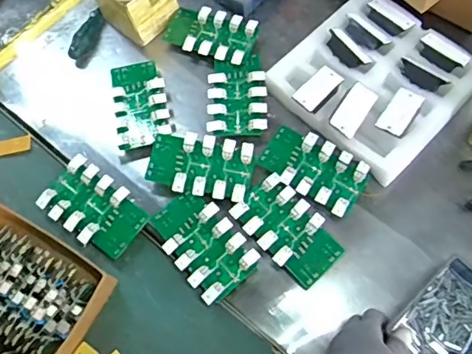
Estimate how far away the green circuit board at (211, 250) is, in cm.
72.6
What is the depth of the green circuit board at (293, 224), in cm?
72.1
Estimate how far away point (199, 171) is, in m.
0.763
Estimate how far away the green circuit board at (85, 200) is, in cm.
75.6
